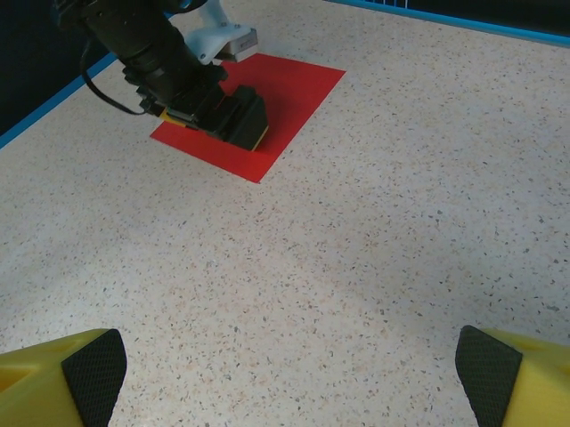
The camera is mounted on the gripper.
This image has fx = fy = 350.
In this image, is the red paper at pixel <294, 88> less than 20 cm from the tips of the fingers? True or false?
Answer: false
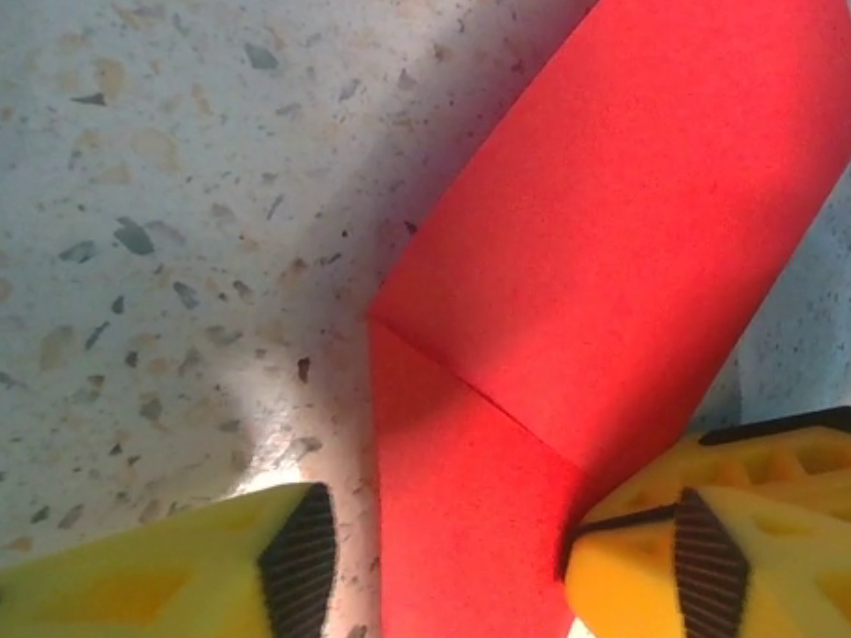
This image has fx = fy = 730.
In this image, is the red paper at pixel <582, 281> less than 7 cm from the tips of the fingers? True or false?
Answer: true
